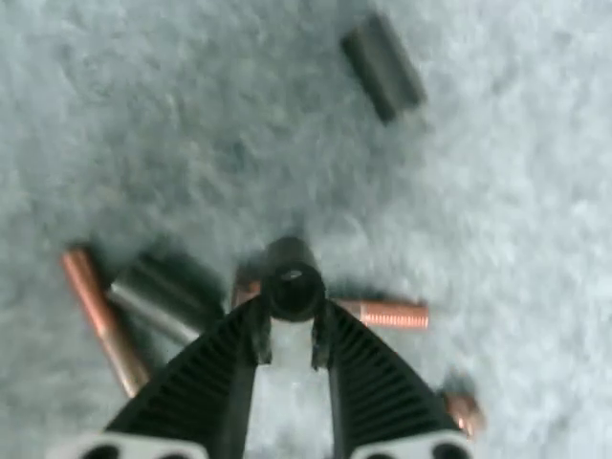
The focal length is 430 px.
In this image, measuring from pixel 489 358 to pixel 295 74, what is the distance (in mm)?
134

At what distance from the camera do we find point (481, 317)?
0.567 ft

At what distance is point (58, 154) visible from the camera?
0.138 metres

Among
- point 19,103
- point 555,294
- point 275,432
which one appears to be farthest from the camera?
point 555,294

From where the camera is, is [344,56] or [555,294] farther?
[555,294]

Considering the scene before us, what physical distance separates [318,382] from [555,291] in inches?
4.11

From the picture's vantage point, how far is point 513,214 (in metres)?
0.172

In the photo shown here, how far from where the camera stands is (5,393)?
5.51 inches

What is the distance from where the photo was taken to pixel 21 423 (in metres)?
0.142

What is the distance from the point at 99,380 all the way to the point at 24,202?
6.3 cm

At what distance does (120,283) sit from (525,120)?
0.521ft

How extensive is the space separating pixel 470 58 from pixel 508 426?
14.9 centimetres

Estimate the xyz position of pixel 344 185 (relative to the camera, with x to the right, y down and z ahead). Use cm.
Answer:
(1.0, -1.7, 15.7)

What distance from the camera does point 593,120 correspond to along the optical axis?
177 mm

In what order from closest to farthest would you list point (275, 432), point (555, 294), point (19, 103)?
point (19, 103) < point (275, 432) < point (555, 294)

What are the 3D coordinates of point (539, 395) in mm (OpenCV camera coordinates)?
(93, 69, 181)

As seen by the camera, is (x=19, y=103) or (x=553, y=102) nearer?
(x=19, y=103)

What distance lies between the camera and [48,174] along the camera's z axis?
13.8cm

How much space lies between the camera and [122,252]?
144 millimetres

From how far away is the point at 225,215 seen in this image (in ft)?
0.491

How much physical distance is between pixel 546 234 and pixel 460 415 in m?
0.080

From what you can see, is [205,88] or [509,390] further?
[509,390]

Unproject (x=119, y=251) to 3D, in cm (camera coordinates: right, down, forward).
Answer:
(-6.6, 0.7, 14.4)
